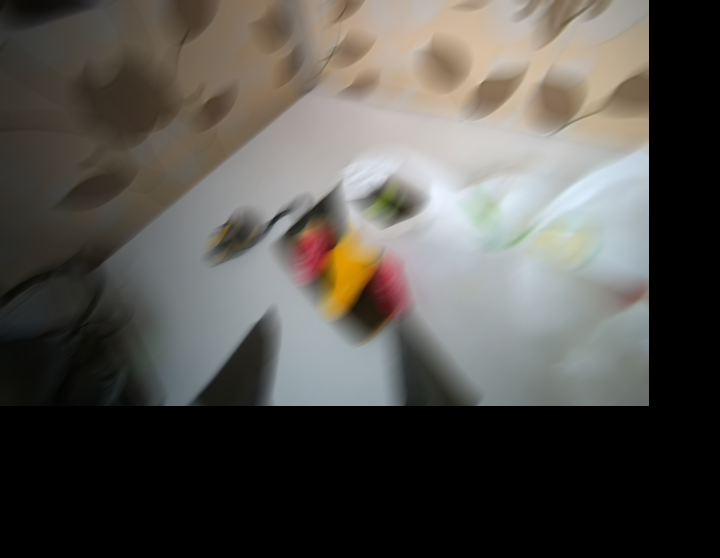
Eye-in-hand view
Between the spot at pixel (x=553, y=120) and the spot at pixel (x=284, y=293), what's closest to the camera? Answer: spot at pixel (x=284, y=293)
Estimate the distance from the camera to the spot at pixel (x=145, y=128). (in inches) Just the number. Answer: 19.4
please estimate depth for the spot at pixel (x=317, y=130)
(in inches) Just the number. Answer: 23.4
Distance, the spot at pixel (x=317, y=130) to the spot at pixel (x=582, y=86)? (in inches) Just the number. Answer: 20.6
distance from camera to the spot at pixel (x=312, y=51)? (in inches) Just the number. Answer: 28.3
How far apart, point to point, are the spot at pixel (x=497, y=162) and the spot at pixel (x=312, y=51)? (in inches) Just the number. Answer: 23.6
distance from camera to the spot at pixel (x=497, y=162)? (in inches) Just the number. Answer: 16.6
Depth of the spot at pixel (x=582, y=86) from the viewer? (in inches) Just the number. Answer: 16.0
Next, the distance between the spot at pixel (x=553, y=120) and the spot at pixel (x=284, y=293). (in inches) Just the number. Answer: 23.9
